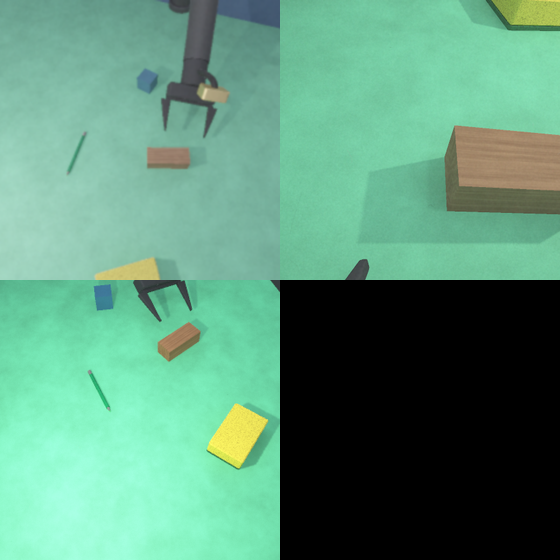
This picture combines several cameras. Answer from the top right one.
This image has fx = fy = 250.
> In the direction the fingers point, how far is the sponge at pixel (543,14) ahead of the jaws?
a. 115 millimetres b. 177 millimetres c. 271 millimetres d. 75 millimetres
c
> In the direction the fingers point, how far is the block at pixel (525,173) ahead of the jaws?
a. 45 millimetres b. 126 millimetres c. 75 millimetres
a
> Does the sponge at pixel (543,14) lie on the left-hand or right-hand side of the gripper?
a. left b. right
b
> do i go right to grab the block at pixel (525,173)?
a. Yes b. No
a
